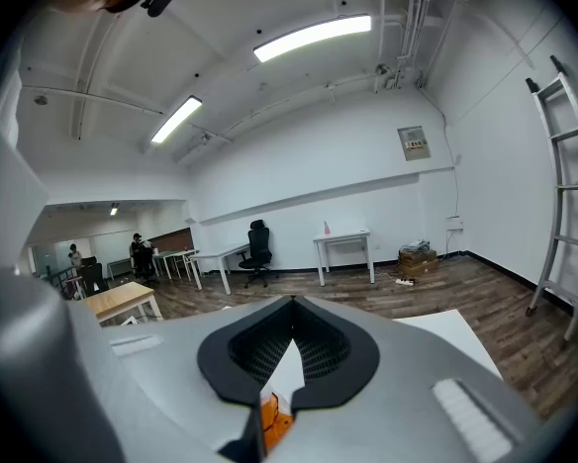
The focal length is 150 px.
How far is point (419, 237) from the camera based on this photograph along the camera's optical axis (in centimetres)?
176.4

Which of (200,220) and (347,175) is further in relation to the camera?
(200,220)

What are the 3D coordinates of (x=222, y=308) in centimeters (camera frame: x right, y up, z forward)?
(-93.7, -107.1, 187.5)

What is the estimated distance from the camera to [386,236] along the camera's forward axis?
1.978m

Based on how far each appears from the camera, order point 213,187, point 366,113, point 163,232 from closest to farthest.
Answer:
1. point 366,113
2. point 213,187
3. point 163,232

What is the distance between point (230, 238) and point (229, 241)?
0.080 meters

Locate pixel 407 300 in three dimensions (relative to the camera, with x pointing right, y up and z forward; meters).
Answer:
(1.162, -0.699, 1.157)

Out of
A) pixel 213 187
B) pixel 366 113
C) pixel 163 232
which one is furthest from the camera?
pixel 163 232

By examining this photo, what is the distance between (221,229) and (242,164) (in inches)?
58.77

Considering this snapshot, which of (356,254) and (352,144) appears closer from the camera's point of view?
(352,144)

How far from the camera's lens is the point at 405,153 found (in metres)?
1.595

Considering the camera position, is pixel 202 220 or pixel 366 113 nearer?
pixel 366 113

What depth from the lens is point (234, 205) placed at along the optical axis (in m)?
2.870

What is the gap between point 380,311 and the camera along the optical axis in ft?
3.865

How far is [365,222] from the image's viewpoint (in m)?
2.071

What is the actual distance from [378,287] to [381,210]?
1.106 metres

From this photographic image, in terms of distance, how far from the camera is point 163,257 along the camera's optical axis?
3.241 metres

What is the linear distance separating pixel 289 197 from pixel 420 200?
79.74 inches

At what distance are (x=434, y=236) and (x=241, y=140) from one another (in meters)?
3.705

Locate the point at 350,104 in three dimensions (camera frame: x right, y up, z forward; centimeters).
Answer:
(93.0, 195.7, 173.2)

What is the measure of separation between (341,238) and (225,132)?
2637 mm

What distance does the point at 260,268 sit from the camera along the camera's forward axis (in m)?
2.910

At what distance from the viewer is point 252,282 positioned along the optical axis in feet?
8.467
